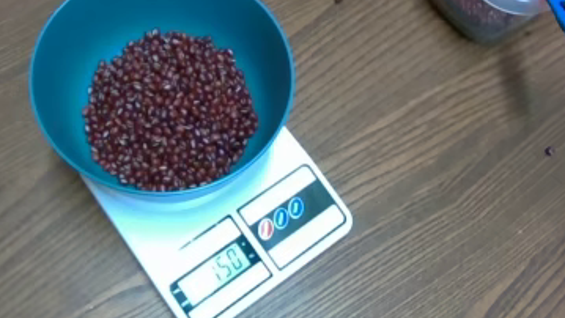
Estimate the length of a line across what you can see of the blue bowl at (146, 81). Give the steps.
Physical size: about 16.8 cm
Edges: (30, 81), (293, 81)
Size in pixels = 293 - 30 = 263 px
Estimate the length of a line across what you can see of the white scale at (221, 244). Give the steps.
Physical size: about 15.1 cm
Edges: (140, 263), (303, 149)
Size in pixels = sqrt((303 - 140)^2 + (263 - 149)^2) = 199 px
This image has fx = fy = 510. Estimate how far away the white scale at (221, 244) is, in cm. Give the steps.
Distance = focal length * physical size / size in pixels = 510 * 15.1 / 199 = 38.7 cm
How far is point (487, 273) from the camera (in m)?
0.403
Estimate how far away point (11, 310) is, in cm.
37.1
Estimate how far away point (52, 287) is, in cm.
37.8
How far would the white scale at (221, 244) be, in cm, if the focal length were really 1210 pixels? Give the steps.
Distance = focal length * physical size / size in pixels = 1210 * 15.1 / 199 = 91.8 cm
